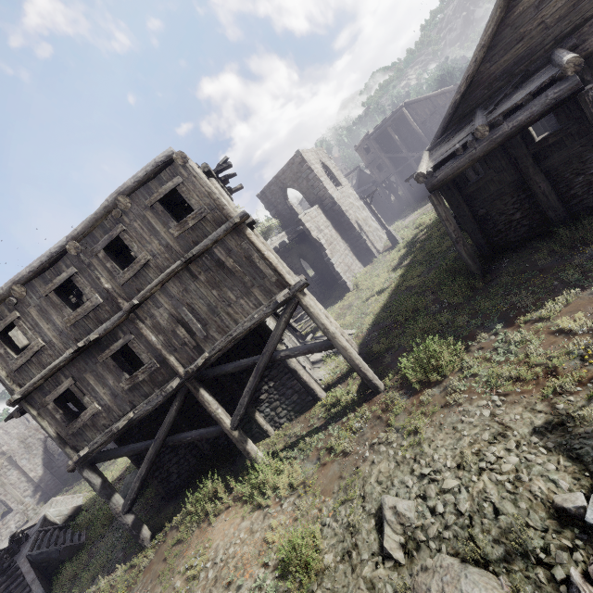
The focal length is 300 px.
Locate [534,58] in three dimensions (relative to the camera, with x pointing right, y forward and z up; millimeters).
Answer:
(7652, 9547, 7652)

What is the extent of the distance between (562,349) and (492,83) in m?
9.47

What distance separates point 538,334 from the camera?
7.48m

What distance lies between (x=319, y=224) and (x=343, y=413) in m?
17.1

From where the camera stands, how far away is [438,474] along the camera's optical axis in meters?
6.11

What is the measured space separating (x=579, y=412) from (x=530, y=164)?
30.1 feet

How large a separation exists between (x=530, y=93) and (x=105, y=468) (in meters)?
37.8

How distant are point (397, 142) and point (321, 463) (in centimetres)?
3723

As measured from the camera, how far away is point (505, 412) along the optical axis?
6281mm

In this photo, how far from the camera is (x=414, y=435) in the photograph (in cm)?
738

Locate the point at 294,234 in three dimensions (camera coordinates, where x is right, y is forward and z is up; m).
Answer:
(-0.18, 23.11, 4.80)

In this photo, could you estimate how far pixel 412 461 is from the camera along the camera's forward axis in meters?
6.79

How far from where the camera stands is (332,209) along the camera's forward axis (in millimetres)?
26047

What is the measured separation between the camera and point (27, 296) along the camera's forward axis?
9.51m

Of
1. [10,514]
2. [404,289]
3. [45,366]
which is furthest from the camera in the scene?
[10,514]

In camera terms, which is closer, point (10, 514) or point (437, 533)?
point (437, 533)

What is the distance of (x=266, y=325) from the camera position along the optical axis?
12.0 metres

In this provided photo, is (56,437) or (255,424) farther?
(255,424)

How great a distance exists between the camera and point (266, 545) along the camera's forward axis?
23.5 ft

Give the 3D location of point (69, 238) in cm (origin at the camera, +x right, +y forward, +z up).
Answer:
(-712, 932, 182)

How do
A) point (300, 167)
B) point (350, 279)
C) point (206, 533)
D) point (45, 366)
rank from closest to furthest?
point (206, 533)
point (45, 366)
point (350, 279)
point (300, 167)

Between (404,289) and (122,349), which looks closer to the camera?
(122,349)

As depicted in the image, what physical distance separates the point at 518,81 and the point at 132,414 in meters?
16.5
